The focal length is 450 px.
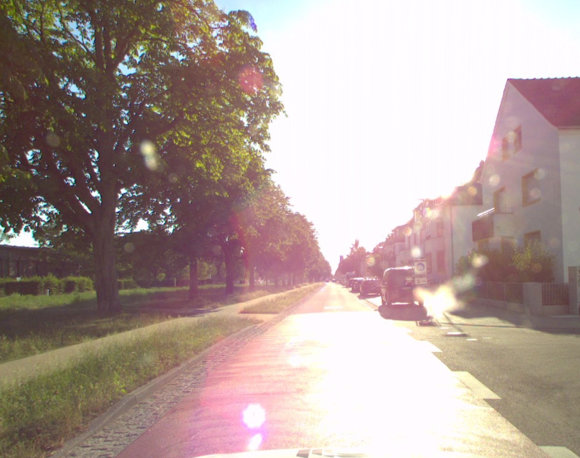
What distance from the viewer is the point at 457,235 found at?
37351 mm

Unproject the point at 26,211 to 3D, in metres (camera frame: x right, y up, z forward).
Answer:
(-7.97, 0.45, 14.76)

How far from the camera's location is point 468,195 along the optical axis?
37896mm

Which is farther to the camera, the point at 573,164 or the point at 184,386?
the point at 573,164

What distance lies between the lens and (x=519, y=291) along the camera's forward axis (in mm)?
16272

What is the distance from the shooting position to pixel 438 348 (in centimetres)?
868

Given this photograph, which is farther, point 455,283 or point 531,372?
point 455,283

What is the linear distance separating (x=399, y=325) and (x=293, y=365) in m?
6.91

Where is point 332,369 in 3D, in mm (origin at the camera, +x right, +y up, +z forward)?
(676, -2164, 6832)

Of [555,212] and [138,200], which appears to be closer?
[555,212]

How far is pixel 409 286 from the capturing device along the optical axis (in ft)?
70.4

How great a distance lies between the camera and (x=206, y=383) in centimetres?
655

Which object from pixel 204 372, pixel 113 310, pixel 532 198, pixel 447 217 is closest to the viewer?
pixel 204 372

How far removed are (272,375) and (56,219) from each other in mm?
13733

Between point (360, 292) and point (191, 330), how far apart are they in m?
31.1

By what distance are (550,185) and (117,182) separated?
1830cm

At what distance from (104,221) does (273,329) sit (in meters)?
8.07

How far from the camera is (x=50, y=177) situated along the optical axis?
16.7 m

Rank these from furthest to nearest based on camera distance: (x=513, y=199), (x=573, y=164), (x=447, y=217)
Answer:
(x=447, y=217)
(x=513, y=199)
(x=573, y=164)

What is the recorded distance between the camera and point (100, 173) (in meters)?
15.9

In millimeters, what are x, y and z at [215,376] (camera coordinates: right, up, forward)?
(-1121, -2251, 6867)

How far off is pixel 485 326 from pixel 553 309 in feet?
13.1

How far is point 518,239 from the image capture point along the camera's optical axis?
23189 mm
